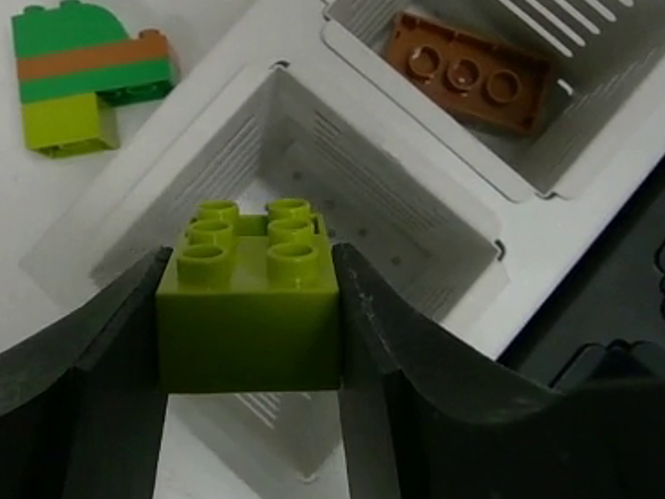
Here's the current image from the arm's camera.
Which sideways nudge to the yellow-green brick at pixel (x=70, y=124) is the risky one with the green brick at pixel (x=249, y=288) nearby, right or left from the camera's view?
right
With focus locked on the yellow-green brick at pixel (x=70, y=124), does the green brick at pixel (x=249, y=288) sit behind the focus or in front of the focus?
in front of the focus
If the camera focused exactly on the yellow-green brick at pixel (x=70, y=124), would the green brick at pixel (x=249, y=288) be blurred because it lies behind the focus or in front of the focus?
in front of the focus
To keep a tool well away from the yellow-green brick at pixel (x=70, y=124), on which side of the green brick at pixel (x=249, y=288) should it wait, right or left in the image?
right
